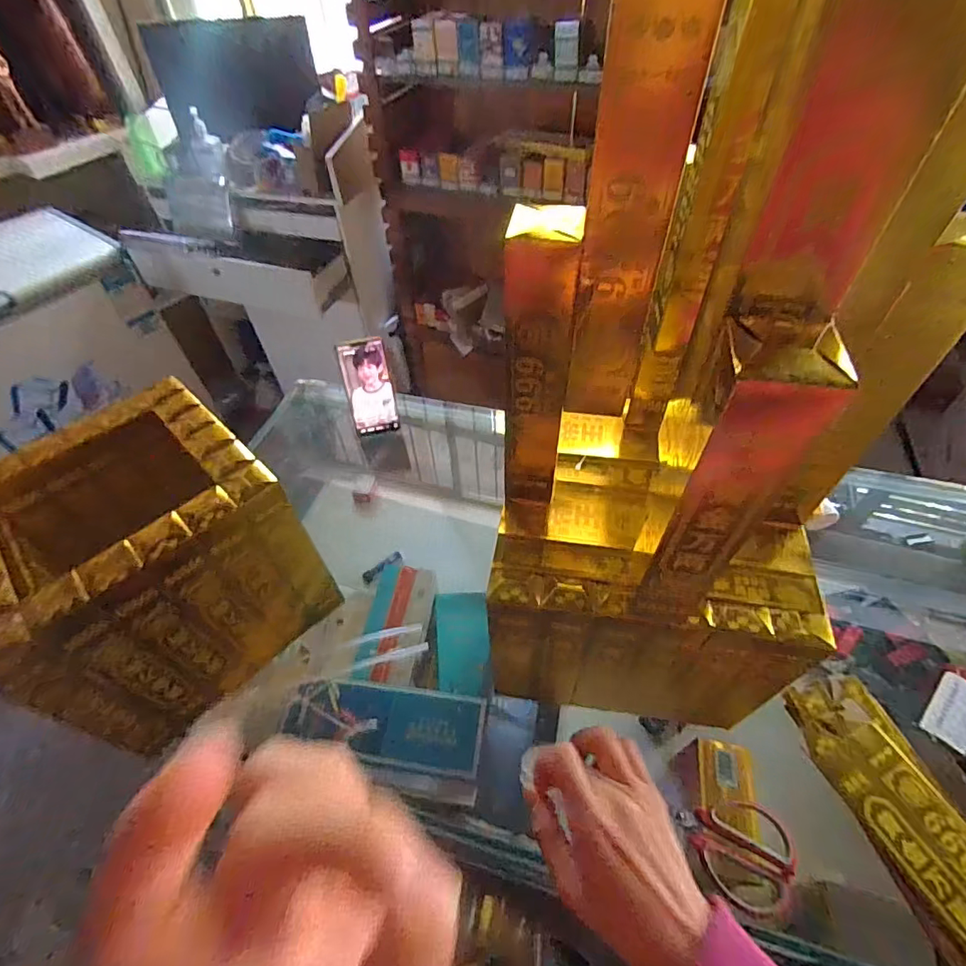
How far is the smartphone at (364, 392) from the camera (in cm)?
78.0
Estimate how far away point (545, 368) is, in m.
0.330
